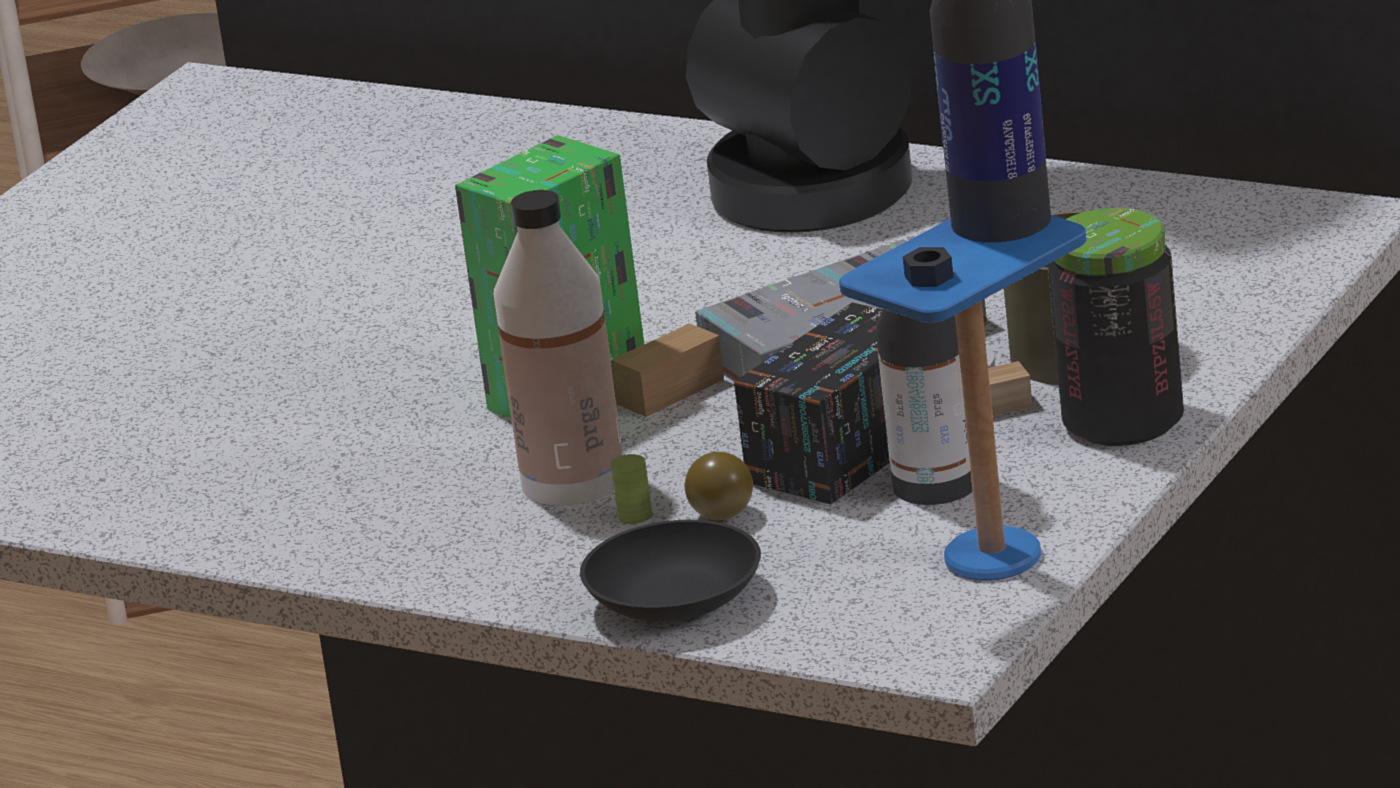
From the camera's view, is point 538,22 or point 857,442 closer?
point 857,442

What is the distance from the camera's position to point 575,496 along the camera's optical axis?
3358 mm

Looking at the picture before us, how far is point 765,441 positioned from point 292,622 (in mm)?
315

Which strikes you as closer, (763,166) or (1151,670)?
(763,166)

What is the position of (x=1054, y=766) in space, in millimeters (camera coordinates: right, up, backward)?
(271, -285, -4079)

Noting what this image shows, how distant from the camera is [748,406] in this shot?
10.925 ft

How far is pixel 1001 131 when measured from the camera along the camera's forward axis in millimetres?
3122

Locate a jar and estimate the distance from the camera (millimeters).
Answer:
[1117, 330], 3307 millimeters

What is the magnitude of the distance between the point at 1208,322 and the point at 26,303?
0.838 meters

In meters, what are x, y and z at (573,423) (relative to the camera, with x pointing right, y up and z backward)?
(-0.079, -0.018, -3.336)

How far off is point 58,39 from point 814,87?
3160 mm

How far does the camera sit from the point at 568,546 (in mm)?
3311

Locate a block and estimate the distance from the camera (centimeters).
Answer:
(1009,388), 340.2 centimeters

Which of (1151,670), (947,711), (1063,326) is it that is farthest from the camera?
(1151,670)

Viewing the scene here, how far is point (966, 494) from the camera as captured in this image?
331.1cm

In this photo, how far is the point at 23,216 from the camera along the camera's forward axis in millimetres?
3867

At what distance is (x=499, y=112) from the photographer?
394.1cm

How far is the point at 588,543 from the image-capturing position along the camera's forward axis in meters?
3.312

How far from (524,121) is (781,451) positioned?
663mm
